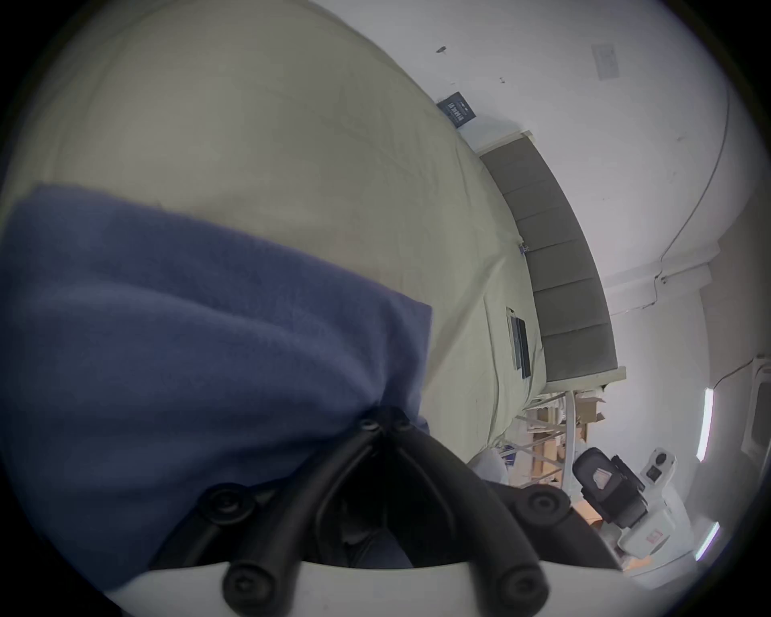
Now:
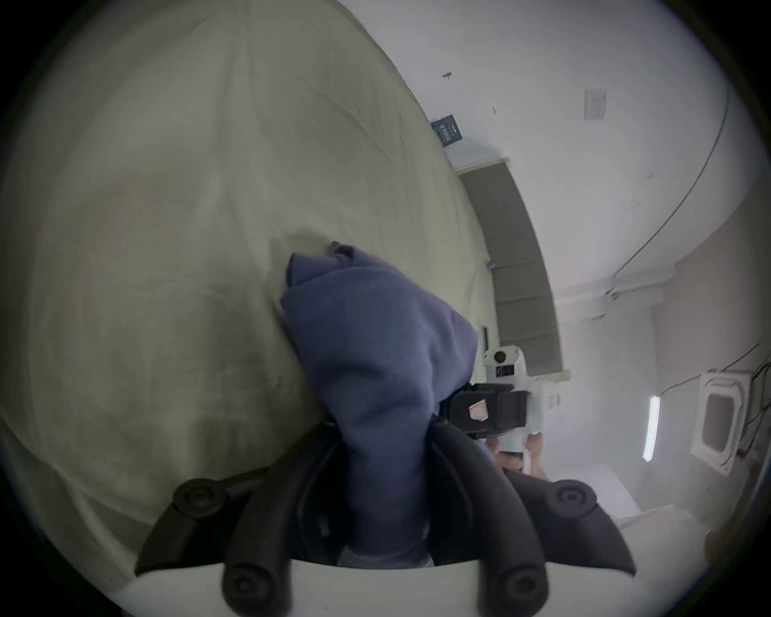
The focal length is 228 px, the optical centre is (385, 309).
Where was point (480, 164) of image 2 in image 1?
[501, 142]
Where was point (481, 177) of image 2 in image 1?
[504, 155]
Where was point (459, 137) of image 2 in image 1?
[472, 116]
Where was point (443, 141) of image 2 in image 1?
[455, 122]
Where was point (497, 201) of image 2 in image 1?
[524, 177]
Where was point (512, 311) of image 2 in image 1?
[554, 300]
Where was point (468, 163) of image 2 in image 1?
[488, 142]
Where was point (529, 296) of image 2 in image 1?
[572, 281]
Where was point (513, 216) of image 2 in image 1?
[544, 191]
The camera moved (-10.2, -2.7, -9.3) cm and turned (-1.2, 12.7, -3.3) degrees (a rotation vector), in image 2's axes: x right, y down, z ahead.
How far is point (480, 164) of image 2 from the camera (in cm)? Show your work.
In image 1: (501, 142)
Lens distortion: too large to triangulate
Estimated depth: about 110.7 cm
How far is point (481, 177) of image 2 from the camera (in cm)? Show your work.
In image 1: (504, 155)
Lens distortion: too large to triangulate
Estimated depth: about 106.1 cm
